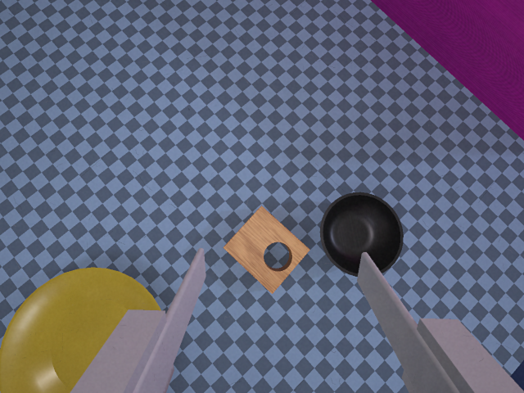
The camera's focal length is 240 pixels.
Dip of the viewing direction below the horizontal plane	81°
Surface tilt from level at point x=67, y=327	0°
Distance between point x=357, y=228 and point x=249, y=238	123mm
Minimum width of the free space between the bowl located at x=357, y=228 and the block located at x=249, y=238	13mm
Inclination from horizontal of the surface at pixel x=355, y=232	0°
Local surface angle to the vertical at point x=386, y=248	31°
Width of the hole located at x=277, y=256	29mm
